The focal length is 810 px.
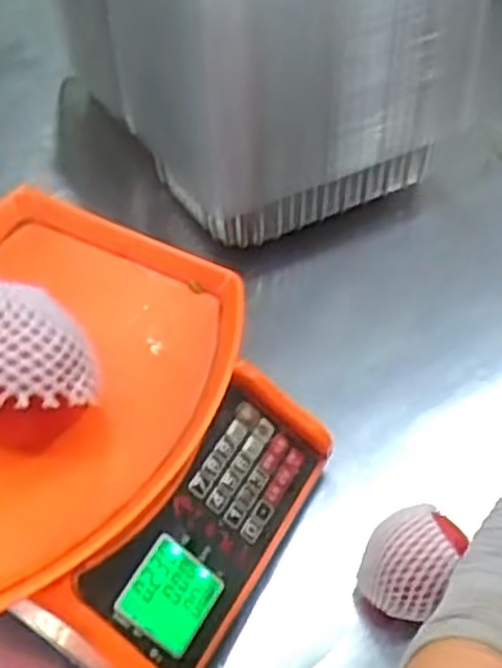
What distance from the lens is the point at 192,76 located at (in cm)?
66.1

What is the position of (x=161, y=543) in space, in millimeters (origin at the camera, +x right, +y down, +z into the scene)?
(-57, 131, 497)

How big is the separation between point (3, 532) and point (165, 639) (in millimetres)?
117

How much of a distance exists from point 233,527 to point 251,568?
0.101ft

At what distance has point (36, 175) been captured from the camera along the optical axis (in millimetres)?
871

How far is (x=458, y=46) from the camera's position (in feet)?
2.469

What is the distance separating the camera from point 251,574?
0.524 meters

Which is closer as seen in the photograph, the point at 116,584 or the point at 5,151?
the point at 116,584

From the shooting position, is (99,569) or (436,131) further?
(436,131)

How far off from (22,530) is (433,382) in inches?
15.01

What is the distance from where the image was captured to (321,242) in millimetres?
780

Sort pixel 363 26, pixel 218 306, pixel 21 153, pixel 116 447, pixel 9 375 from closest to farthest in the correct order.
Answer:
pixel 9 375
pixel 116 447
pixel 218 306
pixel 363 26
pixel 21 153

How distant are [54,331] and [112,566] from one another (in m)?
0.143

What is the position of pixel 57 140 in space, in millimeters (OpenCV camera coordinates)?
(-195, -187, 892)

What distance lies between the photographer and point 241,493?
0.540 meters

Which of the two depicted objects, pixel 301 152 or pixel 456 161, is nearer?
pixel 301 152

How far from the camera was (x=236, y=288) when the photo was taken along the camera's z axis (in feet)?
1.846

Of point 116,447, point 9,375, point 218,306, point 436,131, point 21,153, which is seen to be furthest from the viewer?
point 21,153

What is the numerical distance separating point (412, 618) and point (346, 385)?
0.233 metres

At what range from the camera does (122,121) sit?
83.2cm

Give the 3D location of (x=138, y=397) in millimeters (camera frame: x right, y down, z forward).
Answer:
(-72, 42, 523)

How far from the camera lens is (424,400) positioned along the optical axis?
0.694 metres

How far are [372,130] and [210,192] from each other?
0.478ft
